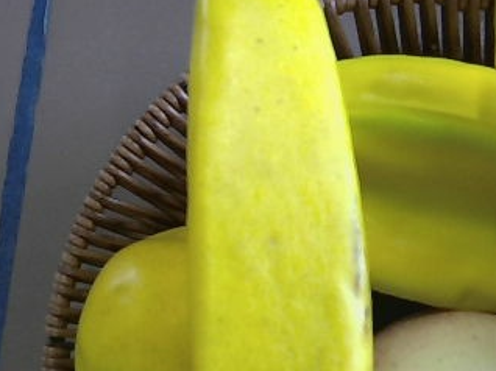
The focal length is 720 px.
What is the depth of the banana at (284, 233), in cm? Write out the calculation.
True span: about 3.5 cm
Edge pixels: (189, 236), (361, 231)
Span in the image = sqrt((361 - 189)^2 + (236 - 231)^2) = 172 px
Depth = focal length * true span / span in the image = 720 * 3.5 / 172 = 14.7 cm
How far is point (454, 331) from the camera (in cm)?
17.2
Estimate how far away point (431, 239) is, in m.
0.182
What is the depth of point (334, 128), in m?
0.154
